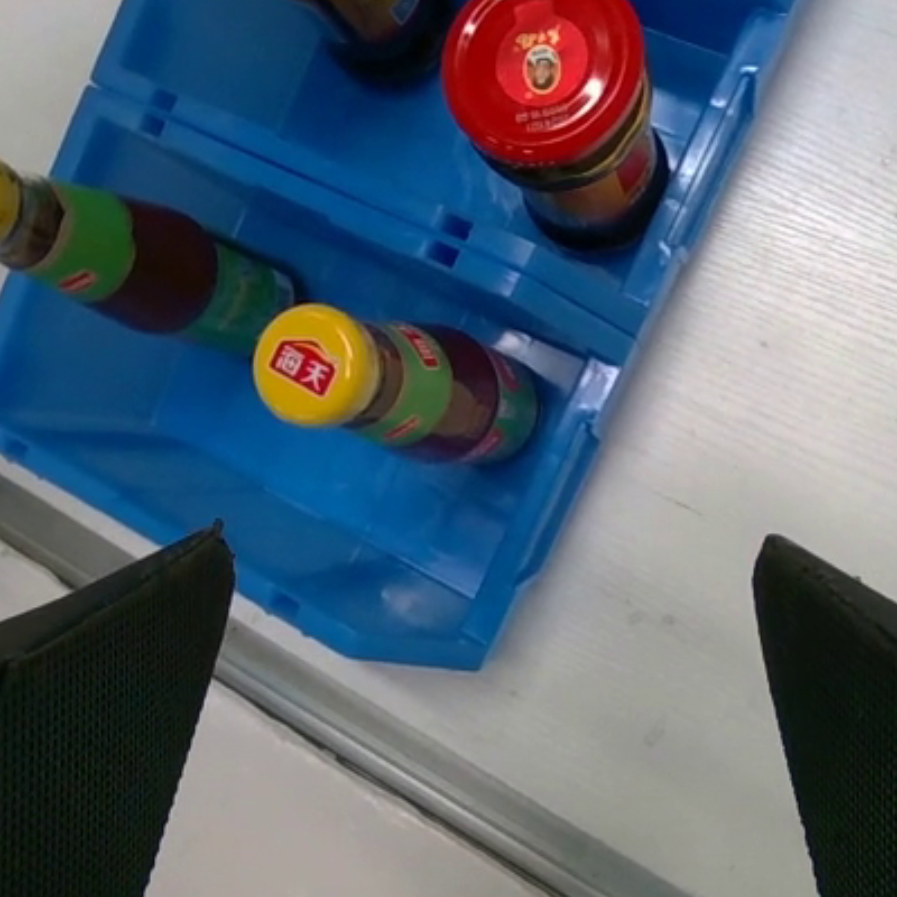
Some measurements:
- fingertips to the blue bin near column 220, row 117 along approach axis: 232 mm
- the red-lidded jar near column 543, row 66 distance from fingertips: 190 mm
- left/right shift for the blue bin near column 220, row 117: Left 114 mm
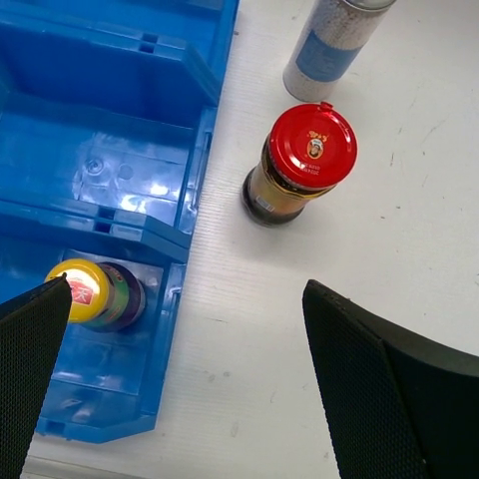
- fingertips to the red-lidded jar near column 308, row 154 along approach axis: 150 mm
- the cylinder near column 339, row 25 distance from fingertips: 299 mm
- left/right shift for the red-lidded jar near column 308, row 154: Right 83 mm
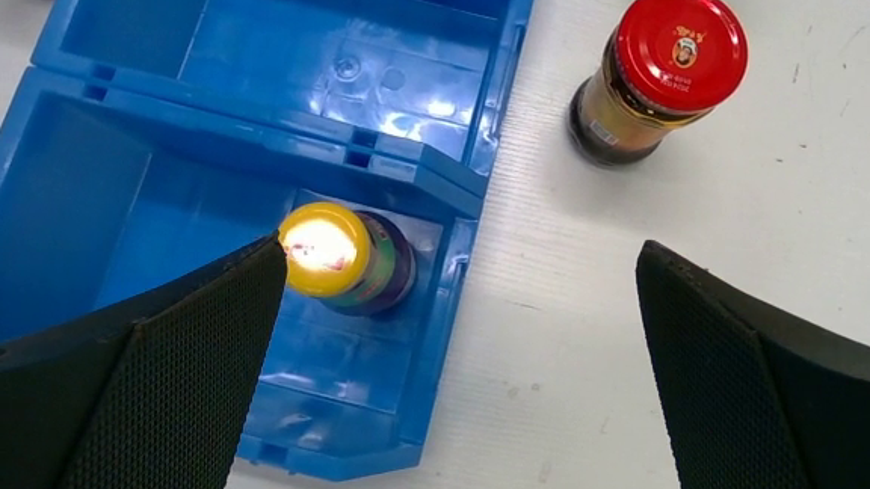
- fingertips to the binned yellow-capped bottle near column 351, row 258 along approach axis: 28 mm
- the red-lidded jar near column 675, row 52 distance from fingertips: 188 mm
- left/right shift for the binned yellow-capped bottle near column 351, row 258: Left 40 mm
